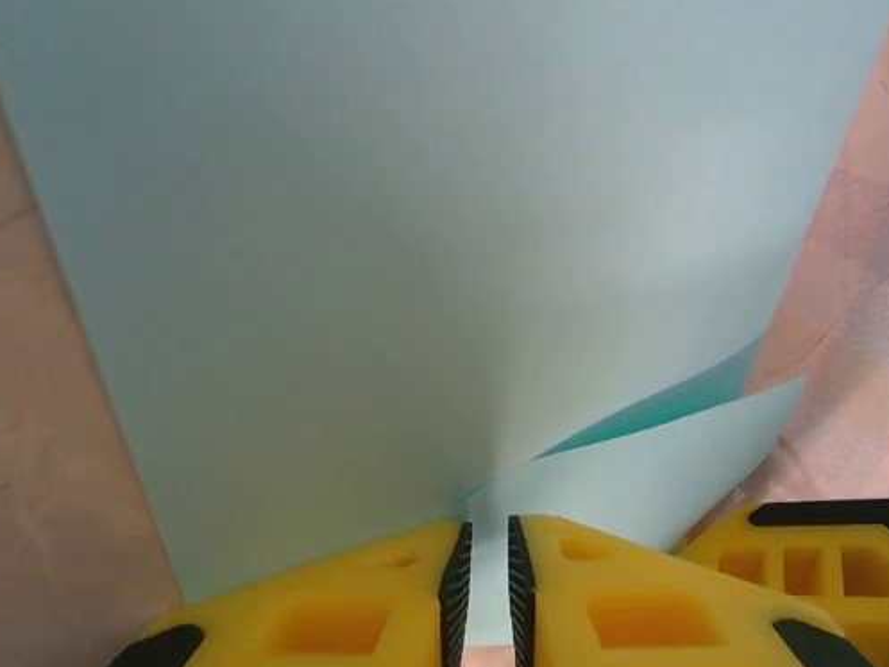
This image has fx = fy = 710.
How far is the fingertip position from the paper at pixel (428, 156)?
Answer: 2.2in.
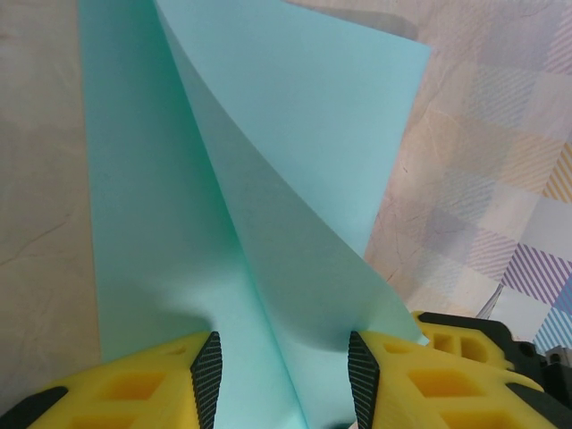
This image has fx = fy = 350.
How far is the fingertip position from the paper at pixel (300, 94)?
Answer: 2.5in.
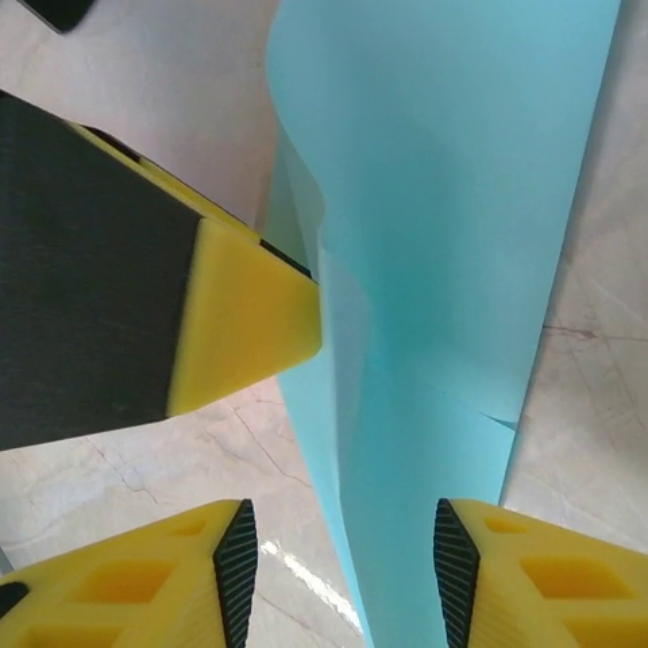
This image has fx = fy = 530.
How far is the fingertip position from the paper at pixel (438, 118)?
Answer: 3.7in.
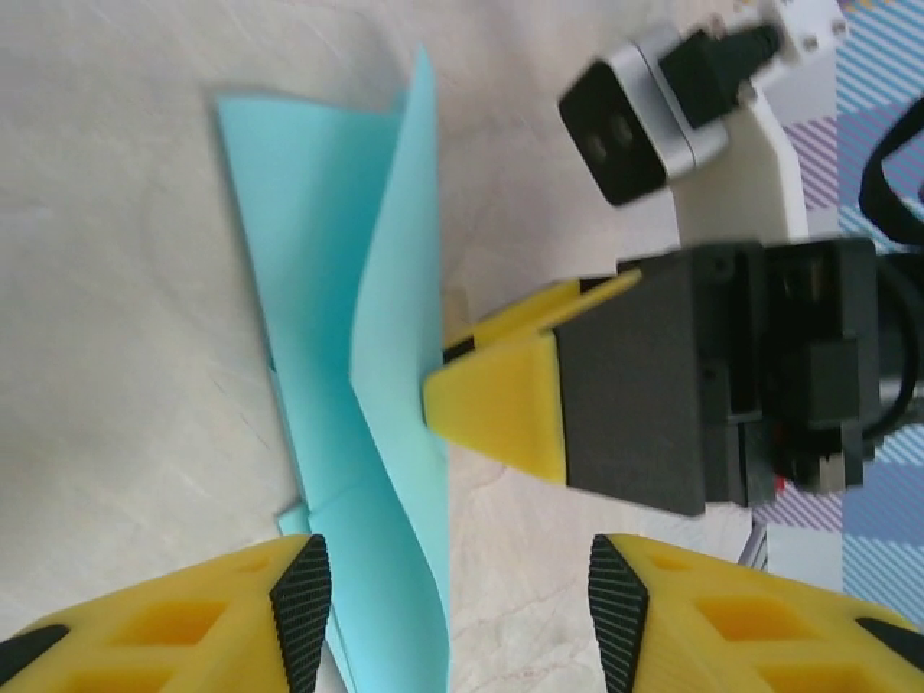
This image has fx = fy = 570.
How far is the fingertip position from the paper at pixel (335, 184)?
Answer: 4.0in.
